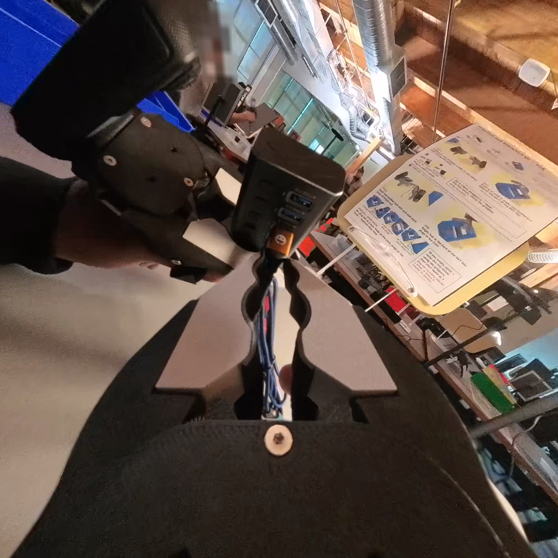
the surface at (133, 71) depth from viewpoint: 0.086 m
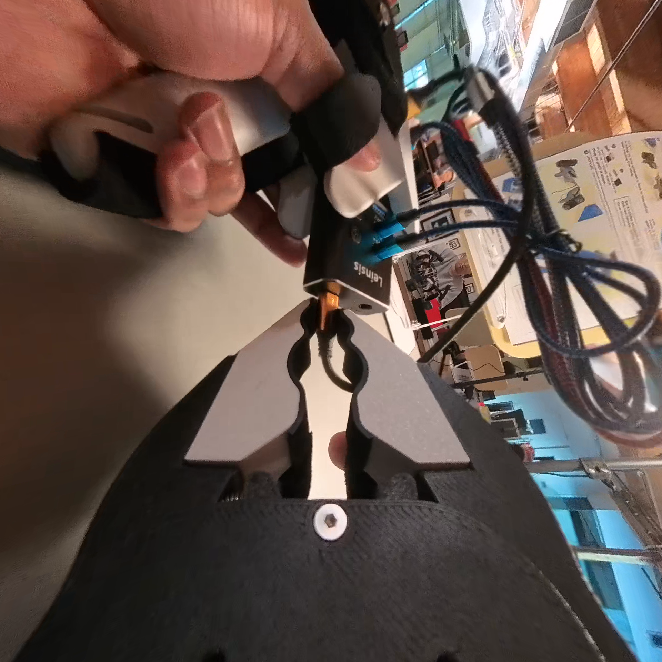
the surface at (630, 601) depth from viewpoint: 4.724 m
